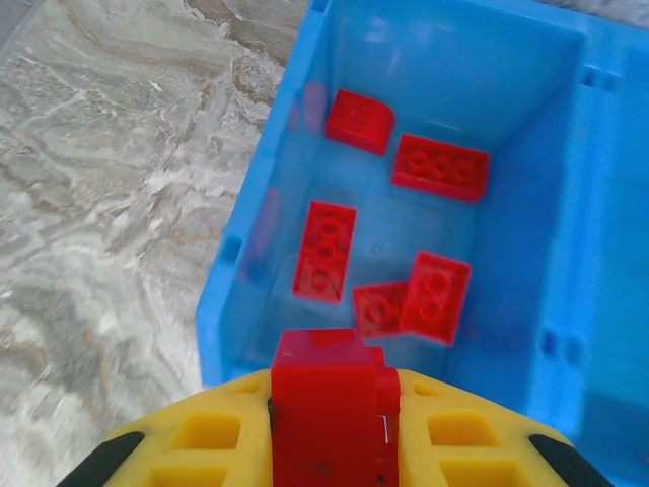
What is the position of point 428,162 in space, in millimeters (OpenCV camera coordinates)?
(70, -57, 280)

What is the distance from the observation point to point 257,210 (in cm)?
17.6

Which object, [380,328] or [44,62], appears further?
[44,62]

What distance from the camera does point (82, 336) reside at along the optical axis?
26.8 cm

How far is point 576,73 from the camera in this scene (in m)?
0.200

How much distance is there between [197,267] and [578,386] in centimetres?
23.3

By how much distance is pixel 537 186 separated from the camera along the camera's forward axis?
8.21 inches

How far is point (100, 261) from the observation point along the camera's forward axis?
280 millimetres

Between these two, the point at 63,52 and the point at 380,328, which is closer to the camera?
the point at 380,328

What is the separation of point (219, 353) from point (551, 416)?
0.470 feet

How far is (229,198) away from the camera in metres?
0.294

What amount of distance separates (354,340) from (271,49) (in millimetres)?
304

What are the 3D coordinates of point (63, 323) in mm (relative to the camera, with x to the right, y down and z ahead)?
(-182, 54, 269)

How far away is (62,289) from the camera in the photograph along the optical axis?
0.900 feet

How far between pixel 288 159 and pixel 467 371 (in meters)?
0.156

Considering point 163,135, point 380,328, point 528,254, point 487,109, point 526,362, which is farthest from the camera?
point 163,135

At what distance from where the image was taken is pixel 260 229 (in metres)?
0.189
